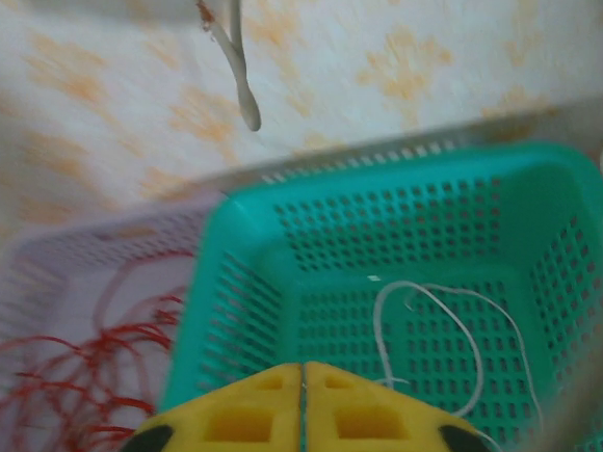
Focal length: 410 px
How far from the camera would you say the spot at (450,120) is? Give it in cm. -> 29.2 cm.
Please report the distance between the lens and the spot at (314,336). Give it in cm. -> Around 34.1 cm.
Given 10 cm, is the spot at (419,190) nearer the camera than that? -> No
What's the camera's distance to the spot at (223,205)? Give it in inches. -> That's 12.5 in.
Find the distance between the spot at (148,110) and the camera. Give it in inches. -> It's roughly 11.7 in from the lens.
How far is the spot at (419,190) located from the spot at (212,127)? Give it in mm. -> The distance is about 160 mm.
